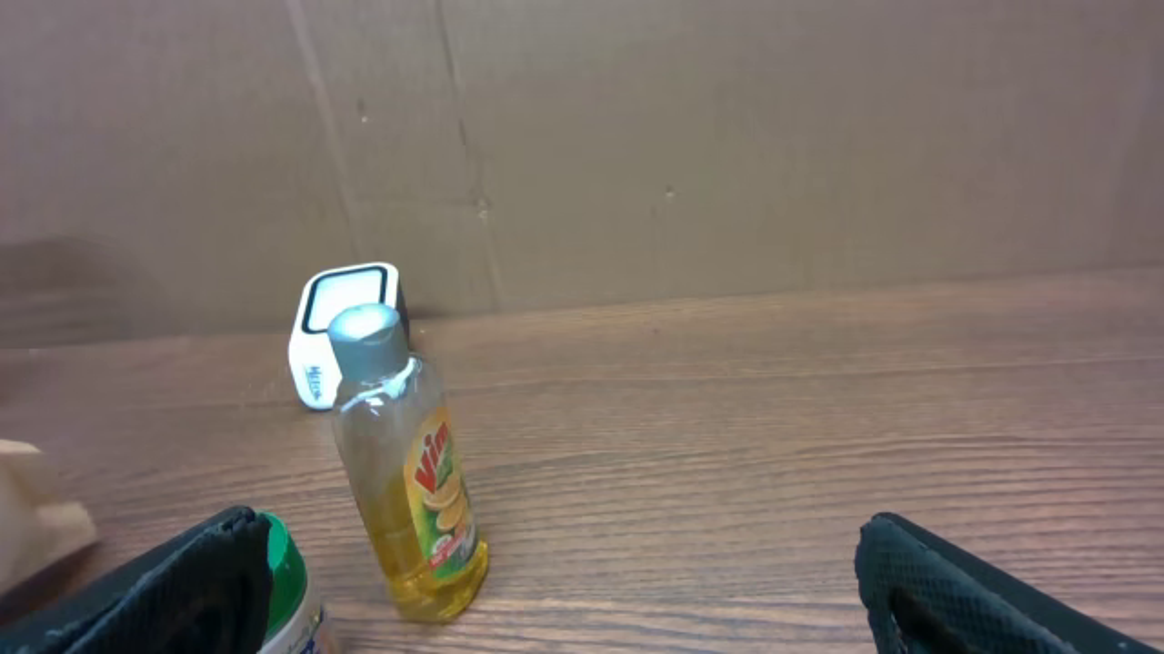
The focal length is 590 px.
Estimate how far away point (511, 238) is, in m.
0.616
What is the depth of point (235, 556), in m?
0.086
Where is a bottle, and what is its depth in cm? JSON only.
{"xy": [393, 433], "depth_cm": 26.1}
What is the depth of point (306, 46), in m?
0.554
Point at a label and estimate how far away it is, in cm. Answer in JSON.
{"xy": [439, 496], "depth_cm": 27.9}
